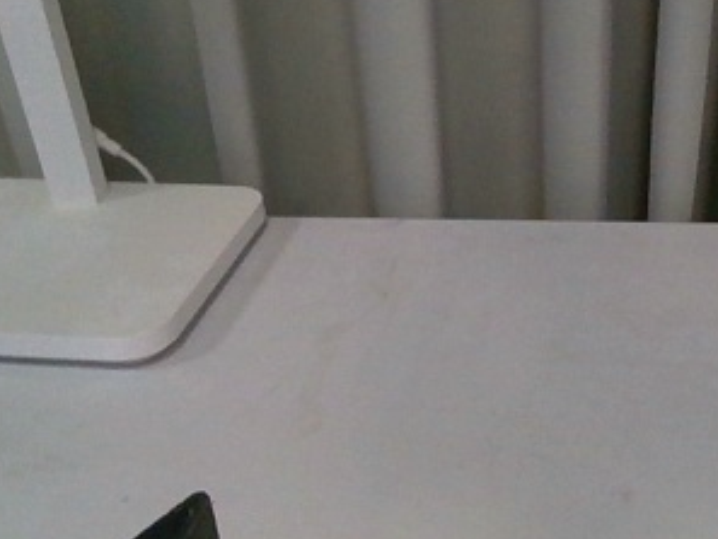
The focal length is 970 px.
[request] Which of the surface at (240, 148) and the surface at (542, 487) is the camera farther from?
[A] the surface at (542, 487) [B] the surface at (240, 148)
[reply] [B] the surface at (240, 148)
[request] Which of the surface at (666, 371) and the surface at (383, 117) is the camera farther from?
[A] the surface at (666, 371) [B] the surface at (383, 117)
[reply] [B] the surface at (383, 117)
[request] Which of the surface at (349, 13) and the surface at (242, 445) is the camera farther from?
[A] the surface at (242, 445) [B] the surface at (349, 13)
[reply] [B] the surface at (349, 13)
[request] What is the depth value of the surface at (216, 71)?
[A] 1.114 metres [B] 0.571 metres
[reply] [B] 0.571 metres
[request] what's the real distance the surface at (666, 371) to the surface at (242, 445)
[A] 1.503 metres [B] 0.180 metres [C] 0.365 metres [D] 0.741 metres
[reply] [B] 0.180 metres
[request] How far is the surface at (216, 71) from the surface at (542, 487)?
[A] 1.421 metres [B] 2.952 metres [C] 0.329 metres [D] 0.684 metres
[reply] [C] 0.329 metres
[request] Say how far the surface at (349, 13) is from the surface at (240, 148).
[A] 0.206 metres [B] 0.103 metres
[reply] [B] 0.103 metres
